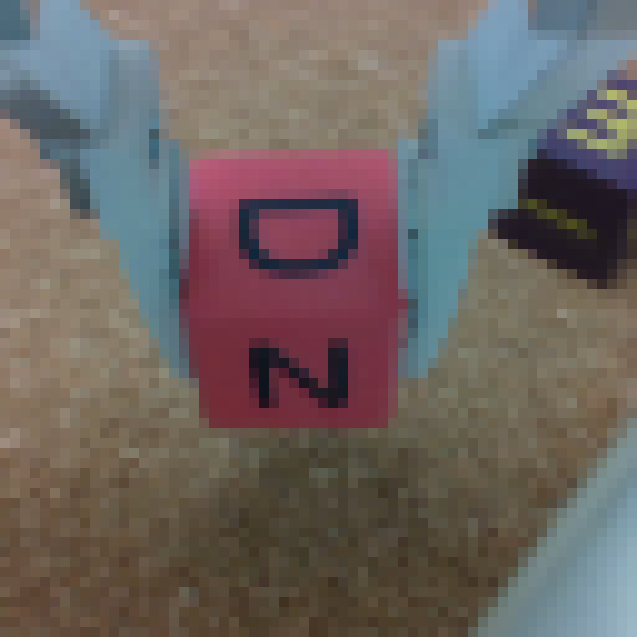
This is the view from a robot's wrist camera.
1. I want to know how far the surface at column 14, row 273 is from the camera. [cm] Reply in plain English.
The surface at column 14, row 273 sits about 26.5 cm away.
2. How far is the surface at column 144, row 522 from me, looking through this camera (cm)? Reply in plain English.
Roughly 22.3 cm.
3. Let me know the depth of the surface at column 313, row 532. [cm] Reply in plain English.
About 22.3 cm.
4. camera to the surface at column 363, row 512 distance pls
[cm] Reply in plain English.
It's roughly 22.6 cm from the lens.
